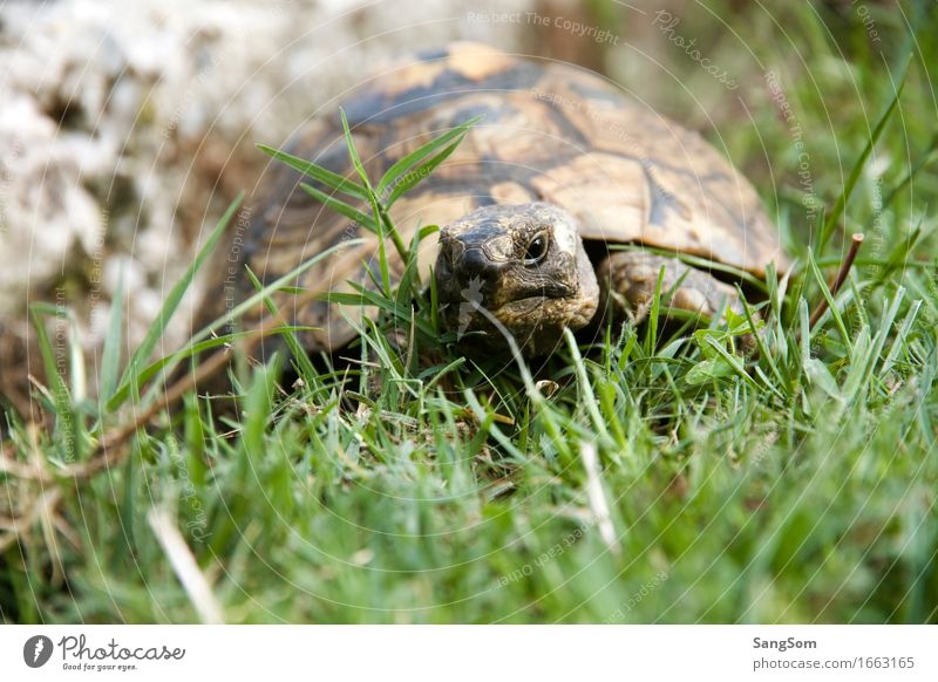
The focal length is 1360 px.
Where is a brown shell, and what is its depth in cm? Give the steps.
Pixel: (507, 165)
Opposite edges: (263, 184), (727, 165)
Size in the image = √((727 − 263)² + (184 − 165)²) = 464 px
Actual size ≈ 11.5 cm
Distance = focal length × actual size / size in the image = 1360 × 11.5 / 464 = 33.7 cm
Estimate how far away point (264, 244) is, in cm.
34.9
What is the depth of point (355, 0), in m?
0.445
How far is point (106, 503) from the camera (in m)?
0.228
